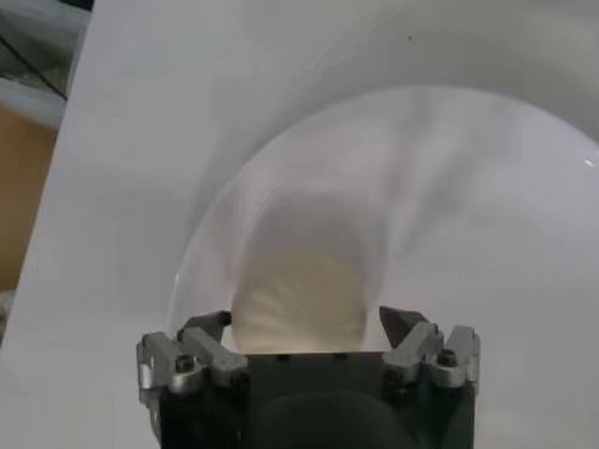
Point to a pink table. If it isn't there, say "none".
none

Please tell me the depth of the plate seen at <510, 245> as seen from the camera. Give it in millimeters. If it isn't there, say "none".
258 mm

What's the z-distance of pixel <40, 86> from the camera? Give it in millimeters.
809 mm

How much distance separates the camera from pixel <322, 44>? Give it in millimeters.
266 mm

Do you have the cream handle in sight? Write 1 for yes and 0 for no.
0

